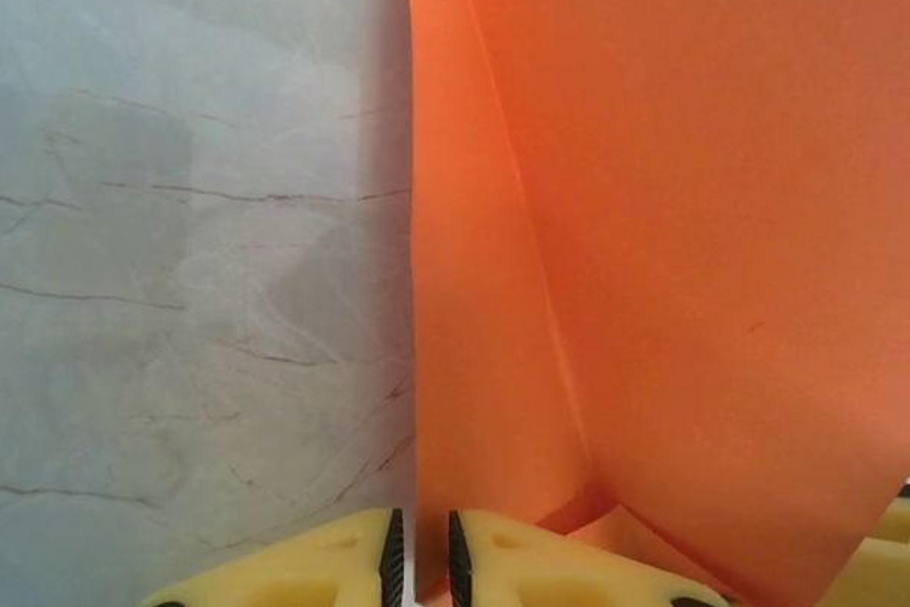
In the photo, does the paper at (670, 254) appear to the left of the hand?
No
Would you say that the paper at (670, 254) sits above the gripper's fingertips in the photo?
Yes
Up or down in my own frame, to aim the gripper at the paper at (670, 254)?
Up
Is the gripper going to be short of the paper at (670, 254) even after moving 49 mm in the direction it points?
No
